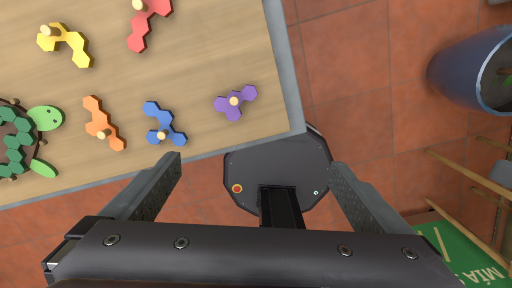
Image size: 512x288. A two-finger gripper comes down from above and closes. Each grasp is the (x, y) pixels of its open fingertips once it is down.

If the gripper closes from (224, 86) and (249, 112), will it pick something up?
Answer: Yes

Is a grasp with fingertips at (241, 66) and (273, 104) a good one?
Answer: No

